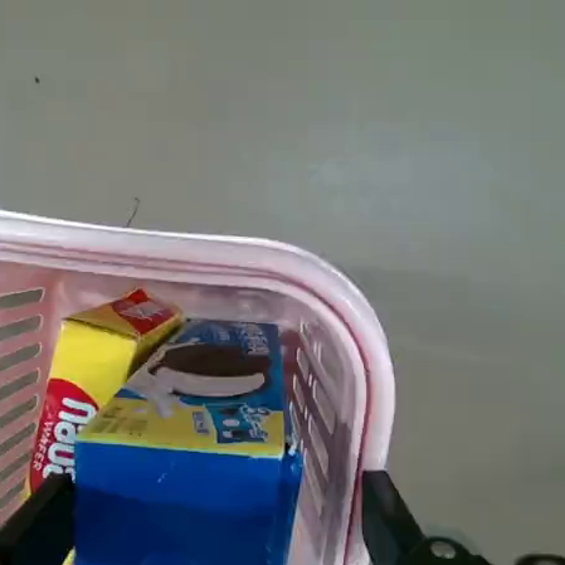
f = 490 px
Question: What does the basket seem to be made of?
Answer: The basket seems to be made of plastic.

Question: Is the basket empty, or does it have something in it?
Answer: It has something in it.

Question: Which way, and how far, should the hand shift sideways to be centered on the blue packet at column 184, row 502? [cm] Return JSON. Use signs: + is left.
Answer: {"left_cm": 1.0}

Question: With respect to the gripper, is the yellow packet at column 84, row 390 located on the left or on the right? Return JSON.
Answer: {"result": "left"}

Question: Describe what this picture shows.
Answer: A pink slotted basket on a plain greyish surface holds a blue and yellow snack box and a yellow and red wafer box, with black gripper parts at the bottom edge.

